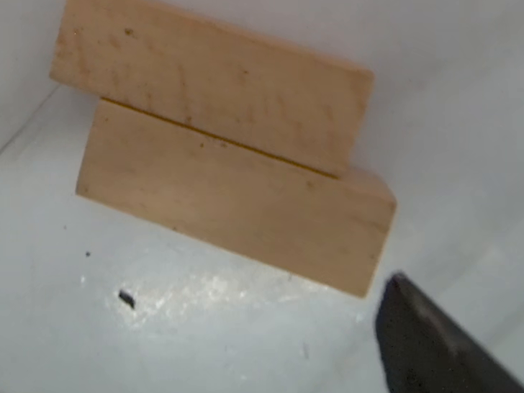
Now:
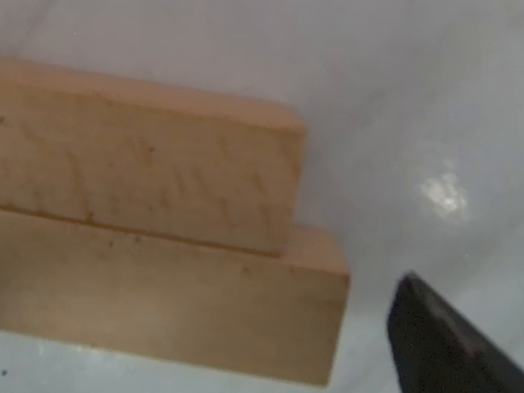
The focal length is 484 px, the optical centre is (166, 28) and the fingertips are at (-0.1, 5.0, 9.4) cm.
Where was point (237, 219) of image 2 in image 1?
[308, 141]
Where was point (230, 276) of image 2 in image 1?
[296, 187]
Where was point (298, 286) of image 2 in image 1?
[351, 205]
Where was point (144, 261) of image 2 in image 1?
[226, 164]
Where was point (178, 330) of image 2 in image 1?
[247, 227]
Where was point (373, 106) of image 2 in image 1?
[426, 75]
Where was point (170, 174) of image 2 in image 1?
[258, 95]
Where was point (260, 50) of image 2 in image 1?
[339, 12]
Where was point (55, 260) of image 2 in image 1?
[154, 152]
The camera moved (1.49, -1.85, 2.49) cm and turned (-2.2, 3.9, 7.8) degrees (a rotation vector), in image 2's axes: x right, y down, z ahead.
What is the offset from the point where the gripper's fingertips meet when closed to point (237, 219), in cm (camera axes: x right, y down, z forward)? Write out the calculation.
Match in image 1: (308, 141)
Lens distortion: small
Corrected for the turn = (308, 141) rotated by (2.2, -3.9, -7.8) degrees = (284, 102)
Shift in y = 102 - 219 = -117 px
Pixels from centre = 102 - 28 = 74 px
Depth = (focal length * move down - pixels from centre * move ahead) / shift = (484 * (-1.85) - 74 * 2.49) / (-117) = (-895.4 - 184.26) / (-117) = -1079.66 / (-117) = 9.2 cm
Right of the camera ~ 1.4 cm
Down from the camera ~ 3.4 cm
From the fingertips = (right, down, depth) - fingertips = (1.4, 3.4, 9.2) - (-0.1, 5.0, 9.4) = (1.5, -1.6, -0.2) cm
Between the fingers? maybe
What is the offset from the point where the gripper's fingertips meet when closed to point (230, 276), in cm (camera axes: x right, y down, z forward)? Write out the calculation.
Match in image 1: (296, 187)
Lens distortion: small
Corrected for the turn = (296, 187) rotated by (2.2, -3.9, -7.8) degrees = (279, 148)
Shift in y = 148 - 276 = -128 px
Pixels from centre = 148 - 28 = 120 px
Depth = (focal length * move down - pixels from centre * move ahead) / shift = (484 * (-1.85) - 120 * 2.49) / (-128) = (-895.4 - 298.8) / (-128) = -1194.2 / (-128) = 9.3 cm
Right of the camera ~ 1.2 cm
Down from the camera ~ 4.5 cm
From the fingertips = (right, down, depth) - fingertips = (1.2, 4.5, 9.3) - (-0.1, 5.0, 9.4) = (1.3, -0.5, -0.1) cm
Between the fingers? yes
